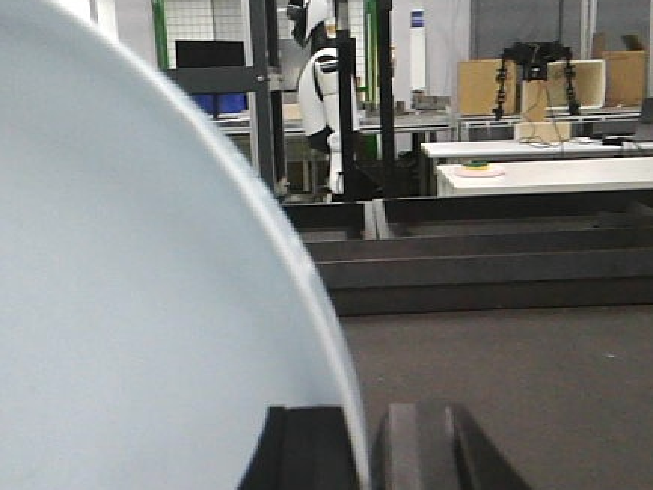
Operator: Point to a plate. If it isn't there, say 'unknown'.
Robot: (76, 341)
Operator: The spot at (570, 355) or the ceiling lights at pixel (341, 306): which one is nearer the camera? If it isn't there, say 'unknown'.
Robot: unknown
